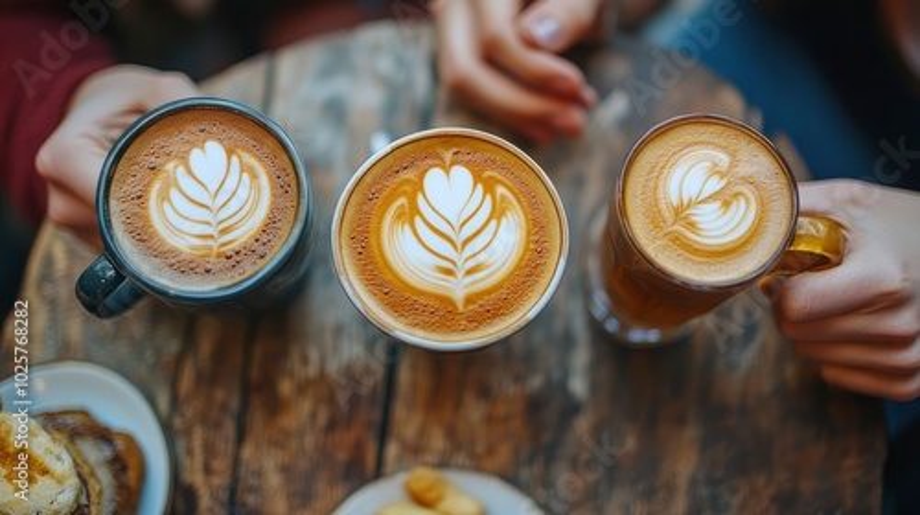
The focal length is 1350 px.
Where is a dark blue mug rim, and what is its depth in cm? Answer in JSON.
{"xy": [219, 291], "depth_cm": 56.3}
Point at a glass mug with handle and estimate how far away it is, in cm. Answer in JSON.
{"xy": [696, 228], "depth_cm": 57.2}
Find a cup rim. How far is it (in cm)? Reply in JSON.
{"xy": [431, 341], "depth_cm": 56.4}
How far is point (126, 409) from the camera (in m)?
0.614
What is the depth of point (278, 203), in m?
0.579
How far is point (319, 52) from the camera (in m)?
0.660
